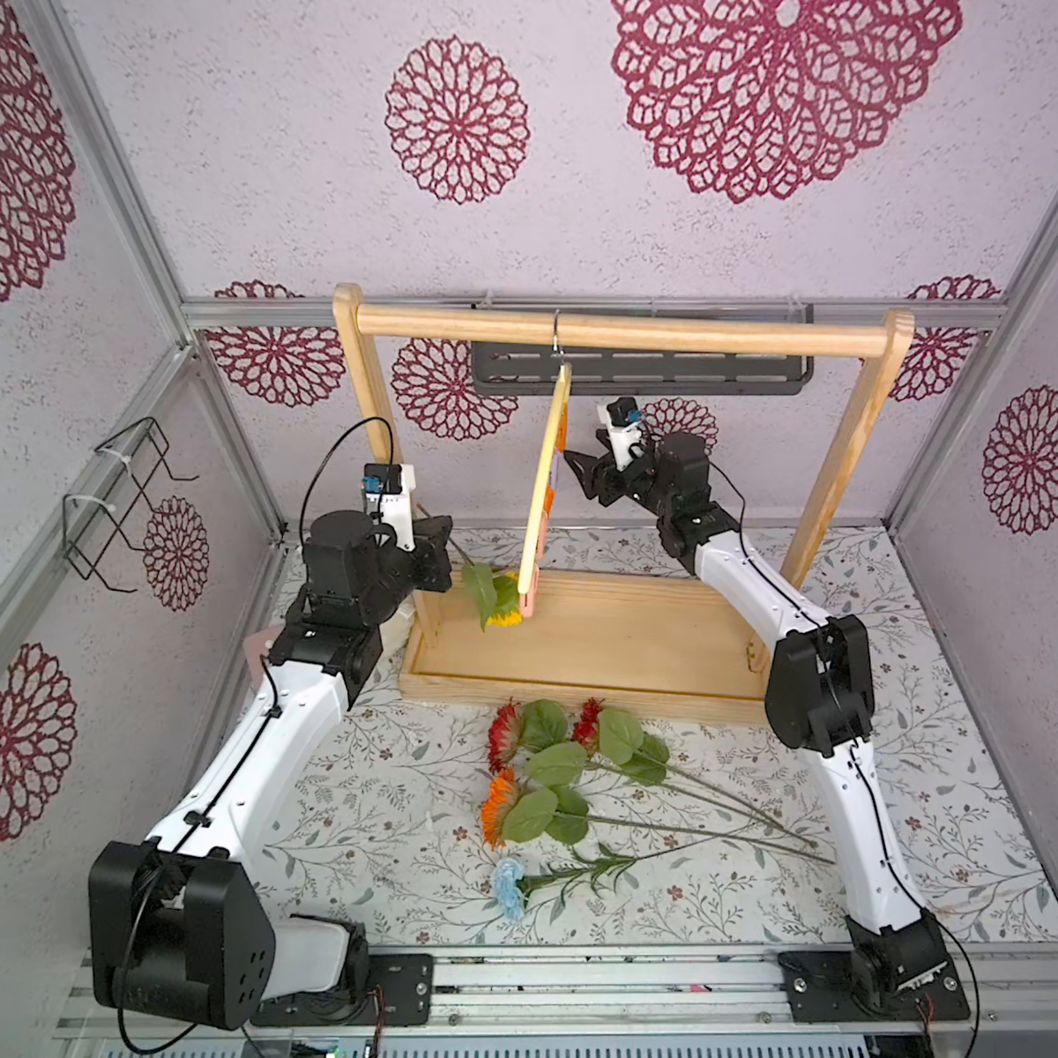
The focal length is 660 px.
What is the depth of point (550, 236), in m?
0.88
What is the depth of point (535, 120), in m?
0.78
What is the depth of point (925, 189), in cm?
84.4
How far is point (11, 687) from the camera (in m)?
0.68
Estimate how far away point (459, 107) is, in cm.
77.1
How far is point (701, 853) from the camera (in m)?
0.86
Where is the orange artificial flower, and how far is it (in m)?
(511, 812), 0.819 m
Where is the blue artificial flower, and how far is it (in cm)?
(510, 884), 78.7 cm
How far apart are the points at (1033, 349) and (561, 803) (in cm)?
92.4
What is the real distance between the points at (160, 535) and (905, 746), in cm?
111.5
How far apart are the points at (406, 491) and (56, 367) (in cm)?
43.1
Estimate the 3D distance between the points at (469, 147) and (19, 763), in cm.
86.3
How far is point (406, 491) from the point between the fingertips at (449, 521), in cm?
11.2
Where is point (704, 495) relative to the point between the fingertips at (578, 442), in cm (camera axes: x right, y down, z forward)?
15.4, 9.8, -13.6
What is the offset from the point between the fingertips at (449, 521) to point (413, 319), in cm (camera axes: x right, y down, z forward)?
-0.8, -17.9, -16.2
